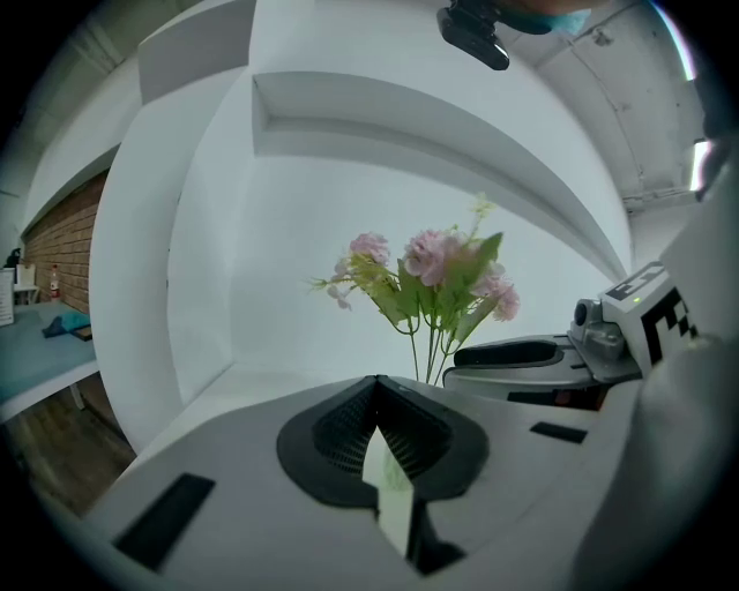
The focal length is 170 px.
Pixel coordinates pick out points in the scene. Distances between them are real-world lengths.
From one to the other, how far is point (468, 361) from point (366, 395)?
0.318 ft

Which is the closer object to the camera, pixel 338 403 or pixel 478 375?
pixel 338 403

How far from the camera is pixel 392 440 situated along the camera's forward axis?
0.279 feet

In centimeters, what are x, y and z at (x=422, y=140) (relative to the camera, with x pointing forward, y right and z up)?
(41.5, 15.4, 47.0)

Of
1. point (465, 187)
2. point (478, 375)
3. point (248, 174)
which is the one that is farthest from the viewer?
point (465, 187)

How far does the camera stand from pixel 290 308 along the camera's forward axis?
15.47 inches

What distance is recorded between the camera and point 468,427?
0.05m

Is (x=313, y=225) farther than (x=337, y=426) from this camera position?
Yes

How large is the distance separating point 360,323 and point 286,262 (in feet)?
0.76

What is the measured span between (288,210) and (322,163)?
6.01 inches

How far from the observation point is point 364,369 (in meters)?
0.45

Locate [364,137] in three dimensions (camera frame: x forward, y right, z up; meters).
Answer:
(0.383, -0.019, 0.432)

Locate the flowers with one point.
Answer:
(427, 272)

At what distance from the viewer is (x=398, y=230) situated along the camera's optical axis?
42.8cm

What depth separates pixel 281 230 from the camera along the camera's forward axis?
37.0cm

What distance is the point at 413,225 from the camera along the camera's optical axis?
43.6 centimetres

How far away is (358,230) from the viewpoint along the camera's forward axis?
1.336 ft

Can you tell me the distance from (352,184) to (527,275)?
703 millimetres
